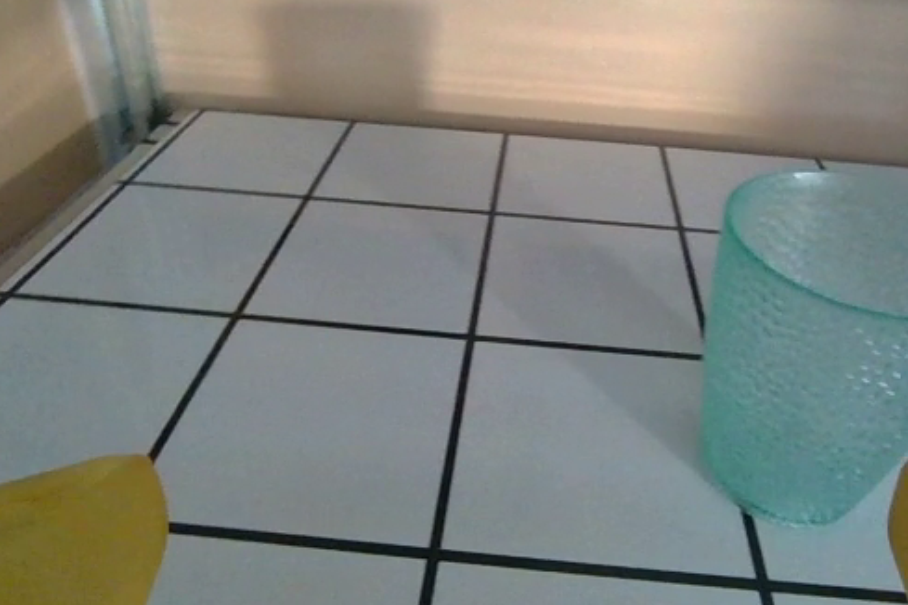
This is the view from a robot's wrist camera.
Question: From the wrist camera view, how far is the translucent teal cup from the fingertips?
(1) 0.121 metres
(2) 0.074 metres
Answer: 1

